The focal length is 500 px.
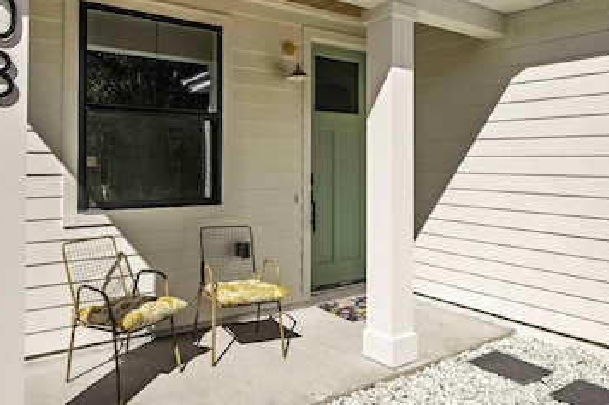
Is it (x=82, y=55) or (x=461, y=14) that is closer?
(x=82, y=55)

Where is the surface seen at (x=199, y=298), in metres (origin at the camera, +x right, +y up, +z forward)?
(-0.75, -0.66, 3.48)

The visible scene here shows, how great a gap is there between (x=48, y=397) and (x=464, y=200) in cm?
360

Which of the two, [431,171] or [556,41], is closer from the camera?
[556,41]

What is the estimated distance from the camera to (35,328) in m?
3.04

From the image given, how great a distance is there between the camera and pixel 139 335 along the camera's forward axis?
3.52 m

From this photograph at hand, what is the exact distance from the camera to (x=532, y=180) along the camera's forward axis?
13.9 ft

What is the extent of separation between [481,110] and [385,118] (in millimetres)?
1597

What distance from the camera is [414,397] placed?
10.2 ft

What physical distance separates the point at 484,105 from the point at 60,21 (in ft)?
11.4

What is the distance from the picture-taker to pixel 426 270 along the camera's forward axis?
4957mm

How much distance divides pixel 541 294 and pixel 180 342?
2763mm

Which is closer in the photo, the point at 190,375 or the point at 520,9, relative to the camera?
the point at 190,375

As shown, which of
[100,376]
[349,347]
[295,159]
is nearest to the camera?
[100,376]

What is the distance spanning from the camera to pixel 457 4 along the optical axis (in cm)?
375

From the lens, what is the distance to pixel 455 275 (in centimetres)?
475

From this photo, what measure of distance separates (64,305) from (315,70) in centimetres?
291

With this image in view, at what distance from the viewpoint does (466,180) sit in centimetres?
465

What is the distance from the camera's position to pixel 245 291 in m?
3.30

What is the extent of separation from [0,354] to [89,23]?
2.25 metres

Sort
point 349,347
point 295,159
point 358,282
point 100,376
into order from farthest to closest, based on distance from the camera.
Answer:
point 358,282 → point 295,159 → point 349,347 → point 100,376

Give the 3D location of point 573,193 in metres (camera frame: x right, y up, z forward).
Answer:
(1.93, 0.09, 4.03)

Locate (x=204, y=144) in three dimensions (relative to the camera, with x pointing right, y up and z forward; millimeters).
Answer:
(-796, 459, 3802)
